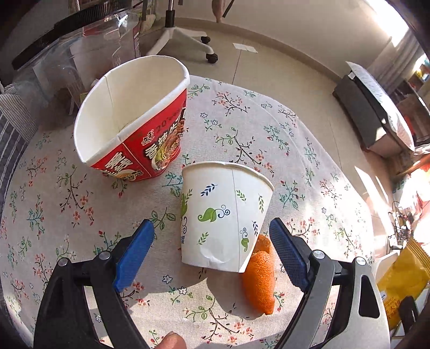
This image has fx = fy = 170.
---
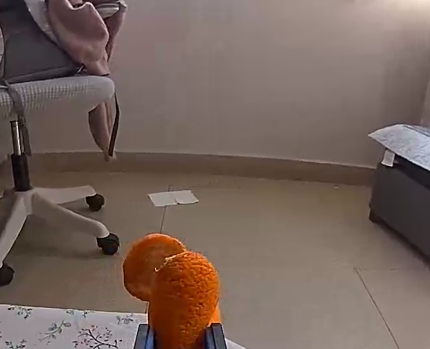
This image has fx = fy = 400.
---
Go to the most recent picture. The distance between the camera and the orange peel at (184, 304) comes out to 10.9 cm.
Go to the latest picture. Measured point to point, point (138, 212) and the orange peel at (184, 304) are 128.7 cm apart.
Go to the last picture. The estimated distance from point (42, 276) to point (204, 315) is 96.6 cm.
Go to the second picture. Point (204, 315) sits 11.0 cm from the camera.
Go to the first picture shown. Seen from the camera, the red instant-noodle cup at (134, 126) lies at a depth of 8.5 cm.
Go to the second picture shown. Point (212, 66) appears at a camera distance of 165.3 cm.
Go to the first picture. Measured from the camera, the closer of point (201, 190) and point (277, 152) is point (201, 190).
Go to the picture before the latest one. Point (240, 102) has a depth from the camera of 23.1 cm.
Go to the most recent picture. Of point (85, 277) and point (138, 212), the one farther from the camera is point (138, 212).
